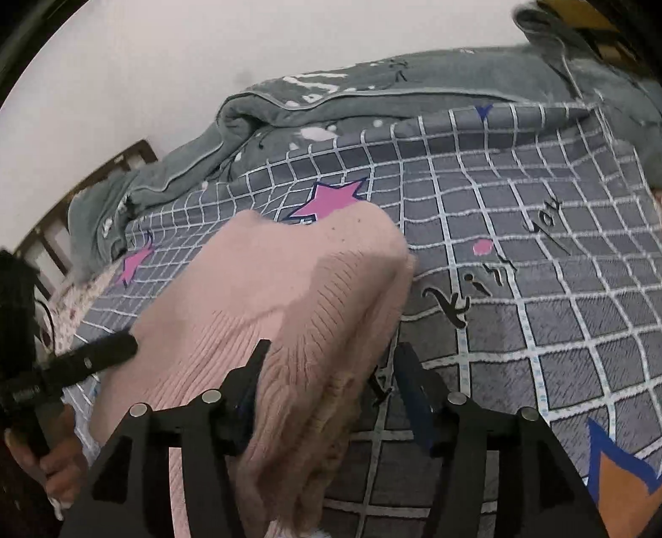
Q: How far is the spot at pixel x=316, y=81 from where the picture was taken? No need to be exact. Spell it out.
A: four hundred fifty-seven millimetres
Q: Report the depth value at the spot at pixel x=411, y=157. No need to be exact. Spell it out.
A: three hundred thirty-three millimetres
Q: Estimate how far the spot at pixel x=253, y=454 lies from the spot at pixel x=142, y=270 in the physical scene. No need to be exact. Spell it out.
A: four hundred ninety-seven millimetres
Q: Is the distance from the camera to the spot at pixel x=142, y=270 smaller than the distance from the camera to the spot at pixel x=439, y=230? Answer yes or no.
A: no
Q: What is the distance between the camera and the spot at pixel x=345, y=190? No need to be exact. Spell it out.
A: three hundred forty-two millimetres
